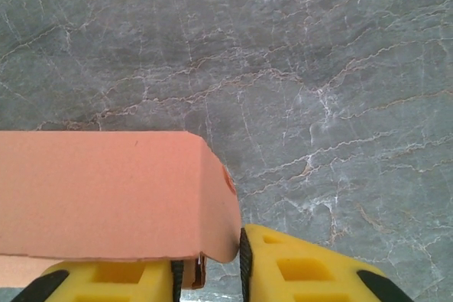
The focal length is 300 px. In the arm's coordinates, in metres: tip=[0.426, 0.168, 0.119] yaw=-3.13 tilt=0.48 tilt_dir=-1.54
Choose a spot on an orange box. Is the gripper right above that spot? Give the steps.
Orange box: at (53, 196)
Where the gripper would land: (212, 237)
Offset right in the picture ≈ -0.037 m
Offset up in the picture ≈ 0.018 m
Picture right, in the arm's axes = (cos(yaw), sin(yaw)) = (cos(-3.13), sin(-3.13)) = (-1.000, -0.012)
Picture up, in the arm's axes = (-sin(yaw), cos(yaw)) = (0.012, -1.000)
Move = offset right · picture right + offset up · picture up = -0.037 · (-1.000, -0.012) + 0.018 · (0.012, -1.000) = (0.037, -0.018) m
Goal = tip + move = (0.426, 0.168) + (0.037, -0.018) = (0.463, 0.150) m
Length of the move = √(0.037² + (-0.018)²) = 0.041 m
Lined up (within 0.02 m)? 0.041 ≥ 0.02, so no
